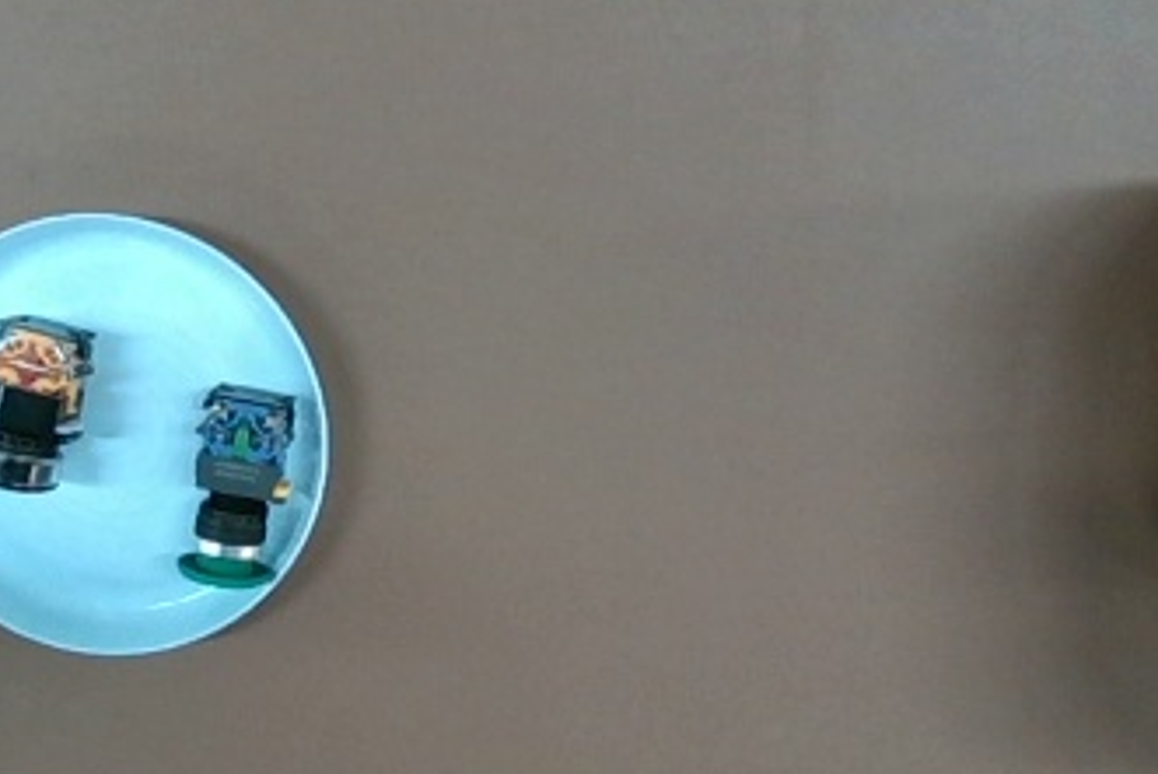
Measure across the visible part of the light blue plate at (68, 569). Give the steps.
True span ~ 18.2 cm
Edges: (104, 215), (104, 653)
Span in pixels = 653 - 215 = 438 px
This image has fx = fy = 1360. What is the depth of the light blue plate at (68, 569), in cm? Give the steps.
Distance = focal length * true span / span in pixels = 1360 * 18.2 / 438 = 56.5 cm
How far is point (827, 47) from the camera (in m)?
0.534
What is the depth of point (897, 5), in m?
0.530
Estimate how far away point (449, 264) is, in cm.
55.2
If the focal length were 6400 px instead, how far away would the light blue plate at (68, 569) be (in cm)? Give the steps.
Distance = focal length * true span / span in pixels = 6400 * 18.2 / 438 = 265.9 cm
